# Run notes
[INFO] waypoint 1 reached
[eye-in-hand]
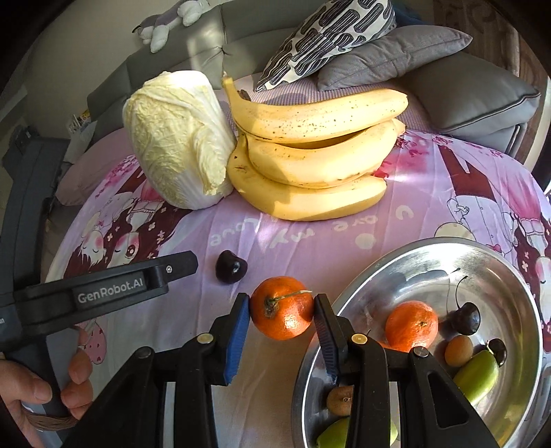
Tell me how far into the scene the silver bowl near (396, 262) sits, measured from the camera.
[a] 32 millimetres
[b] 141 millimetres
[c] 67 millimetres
b
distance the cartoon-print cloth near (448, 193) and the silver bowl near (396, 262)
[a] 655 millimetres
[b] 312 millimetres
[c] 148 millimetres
c
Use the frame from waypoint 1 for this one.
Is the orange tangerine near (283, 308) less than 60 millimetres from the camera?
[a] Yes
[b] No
b
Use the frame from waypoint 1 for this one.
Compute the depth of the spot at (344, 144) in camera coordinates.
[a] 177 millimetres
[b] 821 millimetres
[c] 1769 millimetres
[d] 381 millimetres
a
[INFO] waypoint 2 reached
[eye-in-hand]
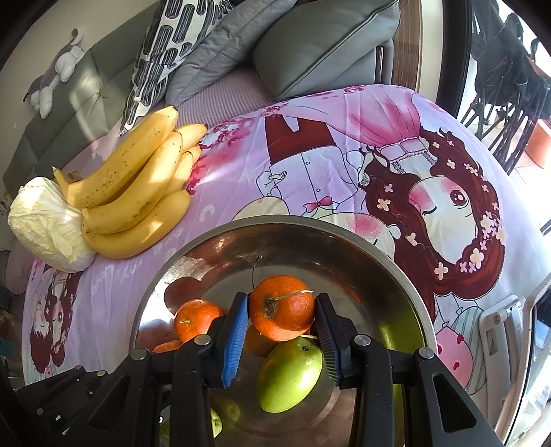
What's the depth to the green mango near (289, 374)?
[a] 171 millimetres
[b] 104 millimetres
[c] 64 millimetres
b
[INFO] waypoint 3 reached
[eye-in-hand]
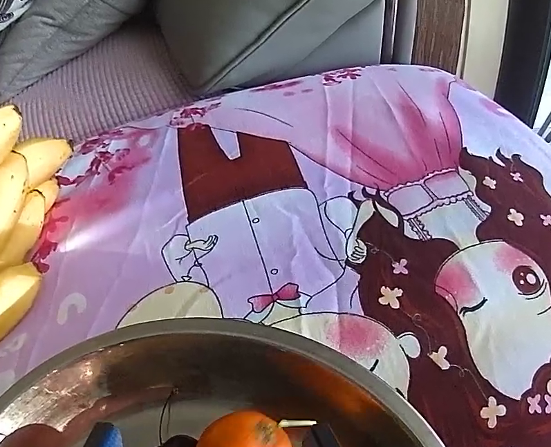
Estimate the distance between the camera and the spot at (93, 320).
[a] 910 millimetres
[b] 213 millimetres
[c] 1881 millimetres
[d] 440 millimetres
b
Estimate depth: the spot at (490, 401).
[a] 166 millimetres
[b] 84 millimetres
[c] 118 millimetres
a
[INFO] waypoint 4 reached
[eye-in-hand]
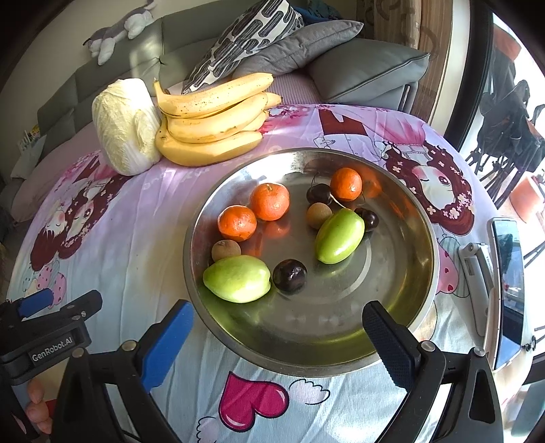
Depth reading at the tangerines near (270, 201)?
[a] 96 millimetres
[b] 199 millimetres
b
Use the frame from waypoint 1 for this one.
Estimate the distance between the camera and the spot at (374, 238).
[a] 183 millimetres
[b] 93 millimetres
a
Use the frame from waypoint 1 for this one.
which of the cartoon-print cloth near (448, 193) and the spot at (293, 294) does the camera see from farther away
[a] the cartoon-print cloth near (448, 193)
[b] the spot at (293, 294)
a
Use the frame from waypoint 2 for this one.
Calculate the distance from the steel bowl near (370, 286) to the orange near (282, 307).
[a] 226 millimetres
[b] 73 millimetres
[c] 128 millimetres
b
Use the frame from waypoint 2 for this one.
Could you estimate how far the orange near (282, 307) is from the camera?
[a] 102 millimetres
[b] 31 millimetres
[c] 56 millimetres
a
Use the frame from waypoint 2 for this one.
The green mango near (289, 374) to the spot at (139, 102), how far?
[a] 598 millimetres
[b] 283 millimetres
a
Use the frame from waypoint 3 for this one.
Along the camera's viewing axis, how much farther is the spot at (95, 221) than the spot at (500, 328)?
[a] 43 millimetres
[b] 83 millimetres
b
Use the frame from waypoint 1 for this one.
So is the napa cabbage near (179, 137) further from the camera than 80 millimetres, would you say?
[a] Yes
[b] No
a
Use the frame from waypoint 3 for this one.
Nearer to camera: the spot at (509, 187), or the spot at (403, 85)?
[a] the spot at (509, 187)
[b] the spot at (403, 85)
a
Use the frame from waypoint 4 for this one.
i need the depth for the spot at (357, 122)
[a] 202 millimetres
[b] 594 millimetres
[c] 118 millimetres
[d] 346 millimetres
d
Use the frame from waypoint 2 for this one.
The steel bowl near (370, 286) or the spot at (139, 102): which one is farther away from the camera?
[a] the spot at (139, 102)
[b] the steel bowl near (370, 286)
a
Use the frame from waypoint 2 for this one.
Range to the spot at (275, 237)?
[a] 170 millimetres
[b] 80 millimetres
a
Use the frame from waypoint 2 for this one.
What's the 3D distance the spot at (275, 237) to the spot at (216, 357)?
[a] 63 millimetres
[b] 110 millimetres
b
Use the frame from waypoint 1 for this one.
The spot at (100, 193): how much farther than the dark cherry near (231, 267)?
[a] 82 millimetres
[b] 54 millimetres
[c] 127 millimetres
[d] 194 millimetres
d
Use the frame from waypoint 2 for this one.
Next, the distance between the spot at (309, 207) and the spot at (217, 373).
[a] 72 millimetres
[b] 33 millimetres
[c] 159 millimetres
c
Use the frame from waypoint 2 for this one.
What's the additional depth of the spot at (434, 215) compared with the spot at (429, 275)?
22 millimetres
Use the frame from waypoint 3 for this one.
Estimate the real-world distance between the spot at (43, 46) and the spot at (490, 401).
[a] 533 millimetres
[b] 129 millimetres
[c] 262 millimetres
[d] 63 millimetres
a
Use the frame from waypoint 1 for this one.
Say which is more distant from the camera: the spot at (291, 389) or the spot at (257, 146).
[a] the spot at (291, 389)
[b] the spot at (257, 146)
b
